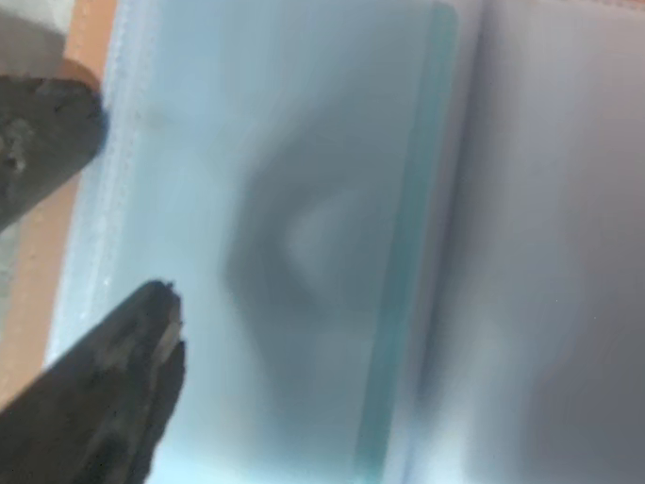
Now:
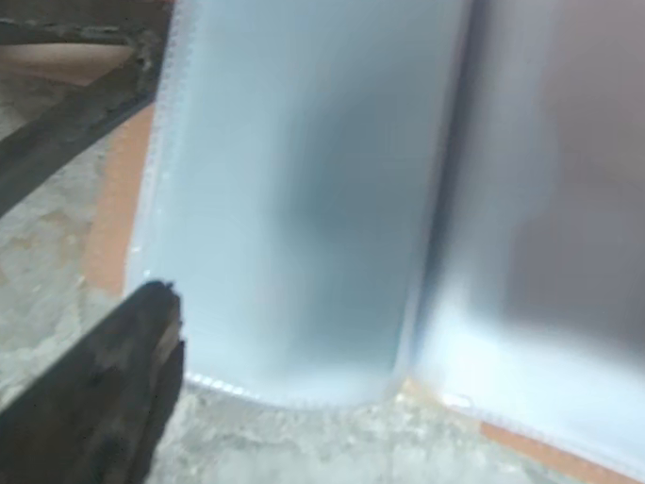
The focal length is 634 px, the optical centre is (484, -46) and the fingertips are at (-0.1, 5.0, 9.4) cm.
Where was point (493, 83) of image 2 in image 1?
[494, 195]
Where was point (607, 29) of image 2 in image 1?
[641, 130]
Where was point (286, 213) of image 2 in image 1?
[241, 342]
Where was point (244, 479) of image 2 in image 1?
out of view
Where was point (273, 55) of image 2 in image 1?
[220, 156]
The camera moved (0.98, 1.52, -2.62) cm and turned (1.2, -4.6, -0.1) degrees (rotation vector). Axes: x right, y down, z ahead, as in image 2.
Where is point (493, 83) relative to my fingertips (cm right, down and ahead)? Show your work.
Match in image 1: (494, 195)
Lens distortion: small
Corrected for the turn = (494, 195) rotated by (-1.2, 4.6, 0.1) degrees = (545, 212)
Shift in y = 212 - 83 = 129 px
Pixels from centre = 212 - (-46) = 258 px
Depth = (focal length · move down - pixels from centre · move ahead) / shift = (634 · 1.52 - 258 · (-2.62)) / 129 = (963.68 - (-675.96)) / 129 = 1639.64 / 129 = 12.7 cm
Right of the camera ≈ 0.2 cm
Down from the camera ≈ 2.4 cm
From the fingertips = (right, down, depth) - fingertips = (0.2, 2.4, 12.7) - (-0.1, 5.0, 9.4) = (0.3, -2.6, 3.3) cm
Between the fingers? no
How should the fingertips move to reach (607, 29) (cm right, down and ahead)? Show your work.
Match in image 1: (641, 130)
Lens distortion: small
Corrected for the turn = (641, 130) rotated by (-1.2, 4.6, 0.1) degrees = (697, 149)
Shift in y = 149 - 29 = 120 px
Pixels from centre = 149 - (-46) = 195 px
Depth = (focal length · move down - pixels from centre · move ahead) / shift = (634 · 1.52 - 195 · (-2.62)) / 120 = (963.68 - (-510.9)) / 120 = 1474.58 / 120 = 12.3 cm
Right of the camera = (x - centre x) · depth / focal length = (607 - 484) · 12.3 / 634 = 2.4 cm
Down from the camera = (y - centre y) · depth / focal length = (29 - (-46)) · 12.3 / 634 = 1.5 cm
From the fingertips = (right, down, depth) - fingertips = (2.4, 1.5, 12.3) - (-0.1, 5.0, 9.4) = (2.5, -3.5, 2.9) cm
Between the fingers? no
